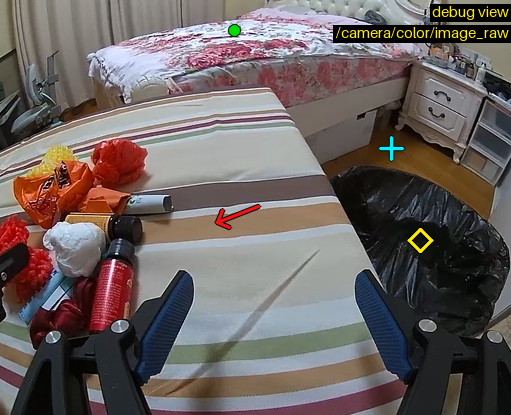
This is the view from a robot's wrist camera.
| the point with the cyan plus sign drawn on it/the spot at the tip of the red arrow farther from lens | point with the cyan plus sign drawn on it |
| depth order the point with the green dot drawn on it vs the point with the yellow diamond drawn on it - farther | point with the green dot drawn on it |
